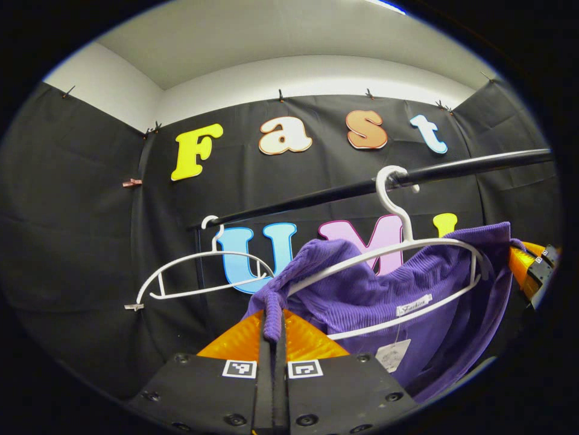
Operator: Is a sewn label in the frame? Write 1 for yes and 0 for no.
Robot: 1
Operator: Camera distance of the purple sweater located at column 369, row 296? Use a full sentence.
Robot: The z-distance from the camera to the purple sweater located at column 369, row 296 is 16.7cm.
